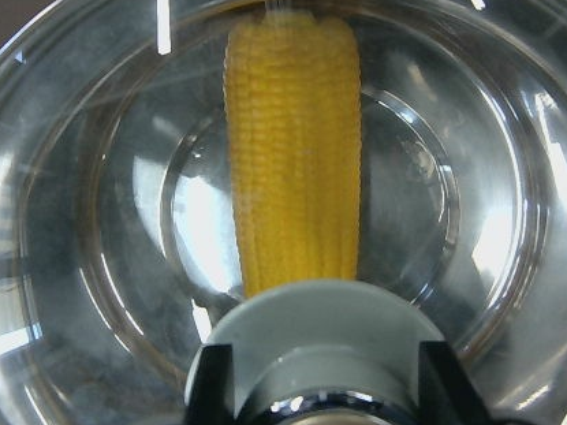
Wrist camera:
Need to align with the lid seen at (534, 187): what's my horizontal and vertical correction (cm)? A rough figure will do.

9 to the right, 3 up

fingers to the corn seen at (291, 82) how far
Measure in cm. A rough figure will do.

10

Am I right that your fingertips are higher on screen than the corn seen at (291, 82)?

no

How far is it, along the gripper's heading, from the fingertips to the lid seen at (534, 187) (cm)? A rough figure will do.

10

